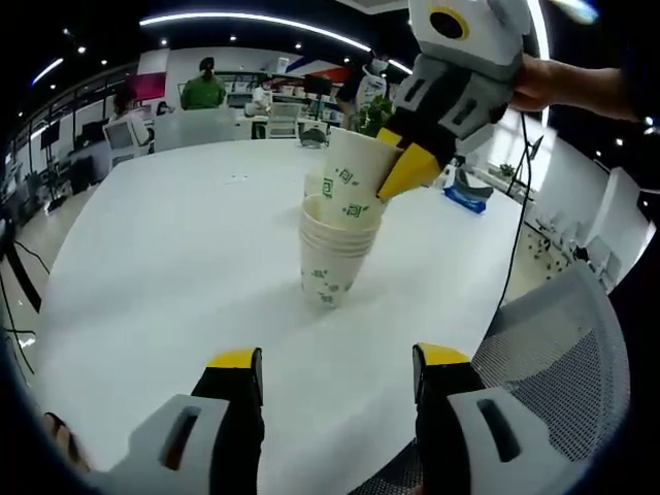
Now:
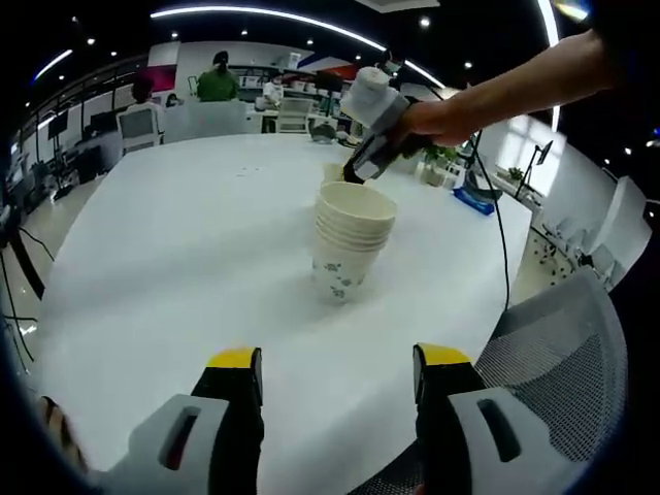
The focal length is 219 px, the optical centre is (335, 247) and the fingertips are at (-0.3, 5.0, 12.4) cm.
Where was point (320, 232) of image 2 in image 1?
[306, 240]
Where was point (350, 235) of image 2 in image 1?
[336, 242]
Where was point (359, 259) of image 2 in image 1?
[345, 265]
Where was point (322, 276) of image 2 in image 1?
[310, 283]
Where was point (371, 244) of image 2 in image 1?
[357, 250]
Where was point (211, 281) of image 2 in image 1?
[203, 289]
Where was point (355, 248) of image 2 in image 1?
[341, 254]
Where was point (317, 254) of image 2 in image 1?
[304, 260]
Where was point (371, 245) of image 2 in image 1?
[357, 251]
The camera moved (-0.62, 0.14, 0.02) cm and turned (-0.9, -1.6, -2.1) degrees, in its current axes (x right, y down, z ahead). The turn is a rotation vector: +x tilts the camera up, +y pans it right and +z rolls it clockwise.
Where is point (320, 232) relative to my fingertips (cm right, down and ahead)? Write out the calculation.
Match in image 1: (306, 240)
Lens distortion: small
Without the rotation = (306, 240) rotated by (0.9, 1.6, 2.1) degrees = (313, 236)
Disparity in x = 313 - 320 = -7 px, too small to triangulate
Estimated depth ≈ 19.7 cm
Right of the camera = (x - centre x) × depth / focal length = (320 - 335) × 19.7 / 219 = -1.3 cm
Down from the camera = (y - centre y) × depth / focal length = (232 - 247) × 19.7 / 219 = -1.3 cm
Offset = (right, down, depth) - fingertips = (-1.3, -1.3, 19.7) - (-0.3, 5.0, 12.4) = (-1.0, -6.3, 7.3) cm
Would closing now pinch that exact spot? no
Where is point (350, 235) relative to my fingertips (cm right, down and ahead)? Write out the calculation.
Match in image 1: (336, 242)
Lens distortion: small
Without the rotation = (336, 242) rotated by (0.9, 1.6, 2.1) degrees = (342, 239)
Disparity in x = 342 - 350 = -8 px, too small to triangulate
Estimated depth ≈ 18.1 cm
Right of the camera = (x - centre x) × depth / focal length = (350 - 335) × 18.1 / 219 = 1.2 cm
Down from the camera = (y - centre y) × depth / focal length = (235 - 247) × 18.1 / 219 = -1.0 cm
Offset = (right, down, depth) - fingertips = (1.2, -1.0, 18.1) - (-0.3, 5.0, 12.4) = (1.5, -6.0, 5.7) cm
Would closing now pinch that exact spot? no
